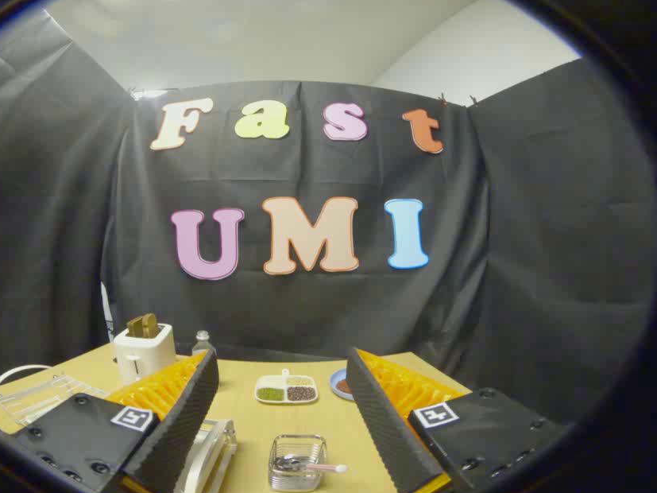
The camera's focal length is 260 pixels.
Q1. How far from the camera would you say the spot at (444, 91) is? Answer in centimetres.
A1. Approx. 130.8 centimetres.

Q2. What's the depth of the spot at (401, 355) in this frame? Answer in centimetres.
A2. Approx. 82.5 centimetres.

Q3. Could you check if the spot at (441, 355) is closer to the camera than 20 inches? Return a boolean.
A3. False

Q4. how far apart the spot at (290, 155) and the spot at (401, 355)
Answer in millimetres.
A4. Approx. 964 millimetres.

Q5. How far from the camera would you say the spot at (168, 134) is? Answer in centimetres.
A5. Approx. 93.3 centimetres.

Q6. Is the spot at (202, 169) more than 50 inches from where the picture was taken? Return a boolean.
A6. False

